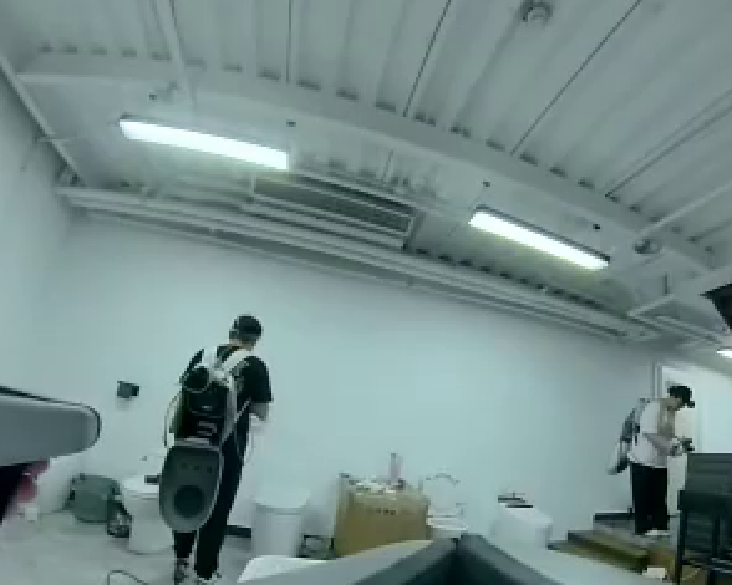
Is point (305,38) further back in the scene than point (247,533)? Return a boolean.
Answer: false
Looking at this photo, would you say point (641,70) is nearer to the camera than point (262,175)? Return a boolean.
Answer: true
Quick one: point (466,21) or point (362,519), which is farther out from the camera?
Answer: point (362,519)
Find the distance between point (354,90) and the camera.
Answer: around 2.23 meters
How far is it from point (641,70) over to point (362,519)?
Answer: around 3.16 meters
